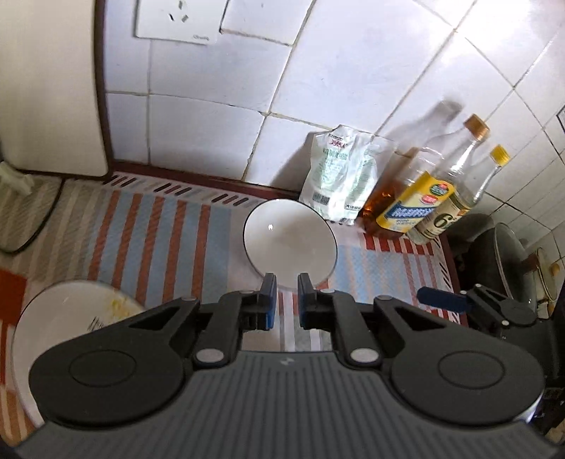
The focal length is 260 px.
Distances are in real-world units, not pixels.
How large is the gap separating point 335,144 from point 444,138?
0.519 feet

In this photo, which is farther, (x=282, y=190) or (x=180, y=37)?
(x=282, y=190)

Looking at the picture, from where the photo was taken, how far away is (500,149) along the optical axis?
29.7cm

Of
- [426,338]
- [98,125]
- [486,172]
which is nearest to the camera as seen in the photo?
[426,338]

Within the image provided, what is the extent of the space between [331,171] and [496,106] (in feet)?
0.932

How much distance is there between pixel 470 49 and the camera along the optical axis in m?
0.207

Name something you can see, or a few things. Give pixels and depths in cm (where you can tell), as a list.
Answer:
- dark pan (494, 254): 40.1 cm
- sun-printed plate (64, 318)
- white ribbed bowl (290, 244): 34.7 cm

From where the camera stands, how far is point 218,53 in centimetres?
23.2

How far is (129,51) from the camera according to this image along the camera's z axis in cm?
20.8

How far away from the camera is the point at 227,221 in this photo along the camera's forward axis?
0.359 meters

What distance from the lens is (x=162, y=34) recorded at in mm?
198

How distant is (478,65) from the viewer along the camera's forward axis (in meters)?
0.224

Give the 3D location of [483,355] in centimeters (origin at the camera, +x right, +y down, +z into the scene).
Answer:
(5.3, 3.7, 4.8)

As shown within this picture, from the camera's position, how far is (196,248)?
323 millimetres

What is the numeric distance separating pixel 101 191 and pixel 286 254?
0.280 meters

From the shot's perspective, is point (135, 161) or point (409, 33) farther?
point (135, 161)

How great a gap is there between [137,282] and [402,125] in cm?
39.6

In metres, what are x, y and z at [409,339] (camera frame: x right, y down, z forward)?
(0.035, 0.034, 0.063)
